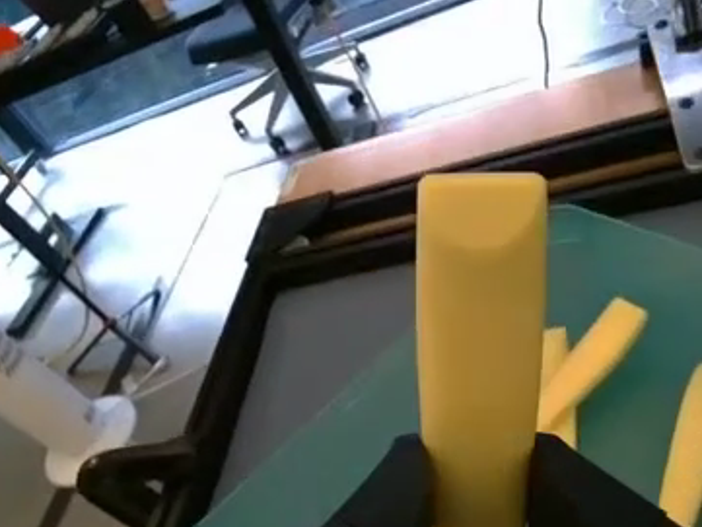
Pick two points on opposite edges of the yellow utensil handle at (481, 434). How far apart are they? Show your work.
Actual size ≈ 1.7 cm
Opposite edges: (421, 434), (533, 434)
Apparent size = 533 − 421 = 112 px
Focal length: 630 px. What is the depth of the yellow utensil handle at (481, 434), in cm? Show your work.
Depth = focal length × actual size / apparent size = 630 × 1.7 / 112 = 9.6 cm
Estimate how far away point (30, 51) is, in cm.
160.7
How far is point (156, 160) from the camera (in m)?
2.916
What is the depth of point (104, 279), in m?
2.376
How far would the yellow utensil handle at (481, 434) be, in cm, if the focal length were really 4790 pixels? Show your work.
Depth = focal length × actual size / apparent size = 4790 × 1.7 / 112 = 72.7 cm
